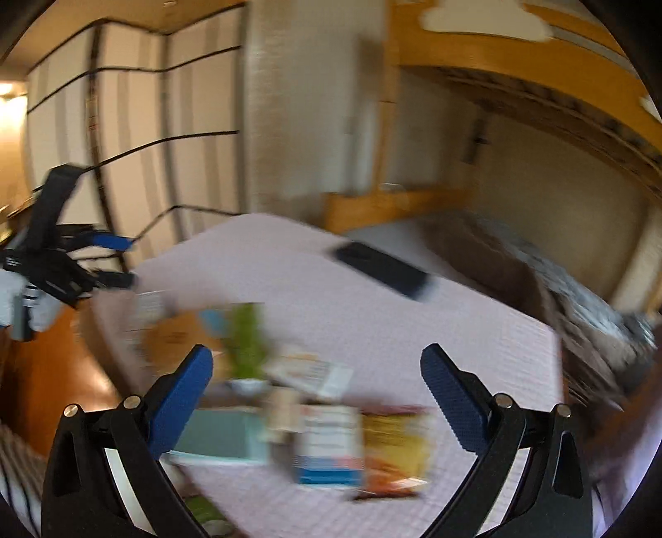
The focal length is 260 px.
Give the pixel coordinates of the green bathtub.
I can't answer that: there isn't a green bathtub in the photo.
